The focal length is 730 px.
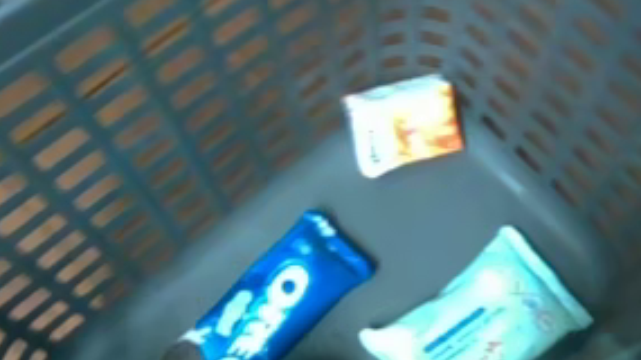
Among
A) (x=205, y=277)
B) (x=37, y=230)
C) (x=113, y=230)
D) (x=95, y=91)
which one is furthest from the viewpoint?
(x=205, y=277)

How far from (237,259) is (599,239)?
0.821 ft

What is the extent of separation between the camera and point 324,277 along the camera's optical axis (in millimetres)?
480

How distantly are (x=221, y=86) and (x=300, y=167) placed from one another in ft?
0.404

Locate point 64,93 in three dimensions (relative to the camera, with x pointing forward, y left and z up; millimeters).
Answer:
(355, 116, 39)

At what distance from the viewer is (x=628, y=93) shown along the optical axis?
383 millimetres

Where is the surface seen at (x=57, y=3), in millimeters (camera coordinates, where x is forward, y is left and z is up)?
(325, 108, 72)

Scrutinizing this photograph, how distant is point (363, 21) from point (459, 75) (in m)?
0.084

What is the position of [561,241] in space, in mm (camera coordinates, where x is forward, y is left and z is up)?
(497, -170, -43)

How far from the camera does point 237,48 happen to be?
16.25 inches

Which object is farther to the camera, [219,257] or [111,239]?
[219,257]

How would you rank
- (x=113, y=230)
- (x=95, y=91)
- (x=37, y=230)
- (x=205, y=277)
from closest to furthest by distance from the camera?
(x=95, y=91)
(x=37, y=230)
(x=113, y=230)
(x=205, y=277)

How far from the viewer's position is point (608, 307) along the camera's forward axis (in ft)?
1.517

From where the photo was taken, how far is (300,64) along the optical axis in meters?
0.459

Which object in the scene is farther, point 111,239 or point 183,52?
point 111,239

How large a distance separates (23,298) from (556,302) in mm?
325

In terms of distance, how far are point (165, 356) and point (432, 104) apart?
9.61 inches

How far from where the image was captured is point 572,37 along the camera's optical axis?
39.4cm

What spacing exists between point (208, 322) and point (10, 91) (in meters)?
0.197

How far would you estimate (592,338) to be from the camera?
1.456ft

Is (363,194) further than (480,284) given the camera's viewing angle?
Yes

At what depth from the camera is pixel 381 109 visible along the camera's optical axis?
1.684ft

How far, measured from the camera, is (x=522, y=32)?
0.428 m
